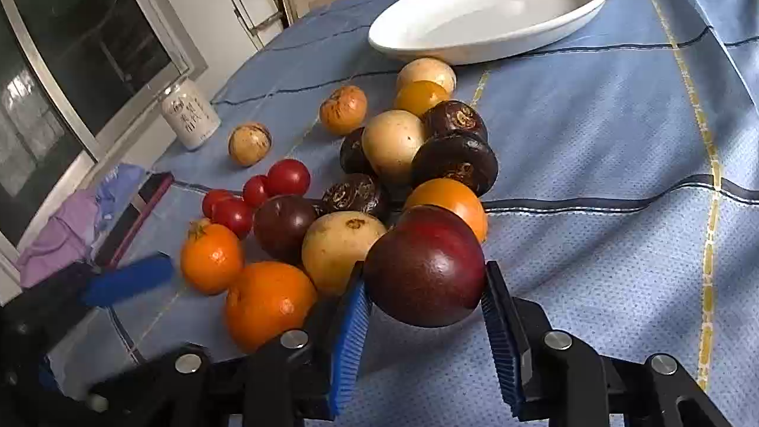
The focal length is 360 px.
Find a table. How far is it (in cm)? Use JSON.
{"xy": [632, 250], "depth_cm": 13.1}
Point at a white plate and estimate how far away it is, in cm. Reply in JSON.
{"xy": [578, 14], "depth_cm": 24.1}
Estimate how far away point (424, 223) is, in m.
0.113
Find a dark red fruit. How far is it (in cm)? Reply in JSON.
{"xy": [424, 266], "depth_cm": 10.2}
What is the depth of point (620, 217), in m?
0.155
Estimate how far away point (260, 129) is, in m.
0.322
